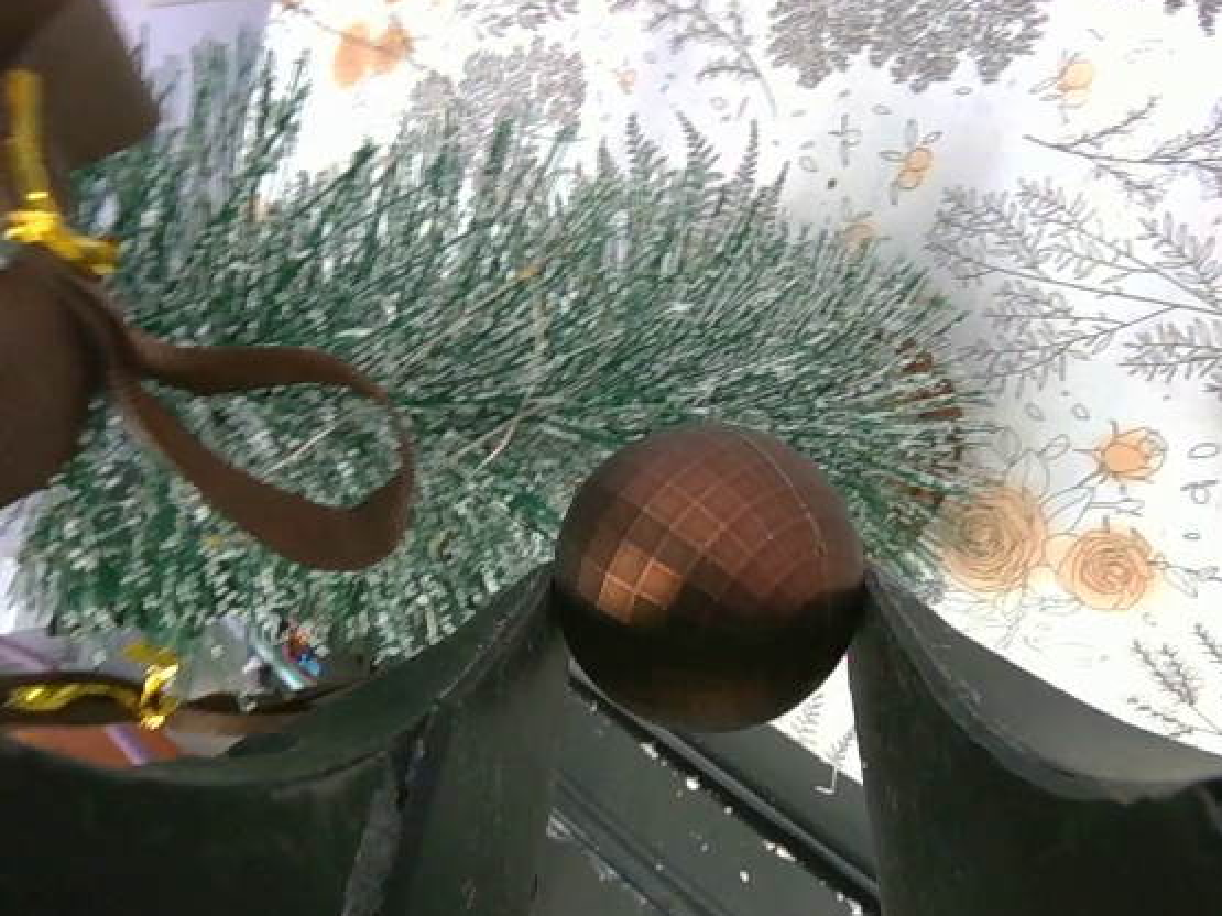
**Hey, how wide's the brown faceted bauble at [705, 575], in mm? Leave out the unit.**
46

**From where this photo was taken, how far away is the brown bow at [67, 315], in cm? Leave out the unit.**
9.1

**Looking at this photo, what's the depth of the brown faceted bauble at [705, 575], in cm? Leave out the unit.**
11.9

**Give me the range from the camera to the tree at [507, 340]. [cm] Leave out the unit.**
17.5

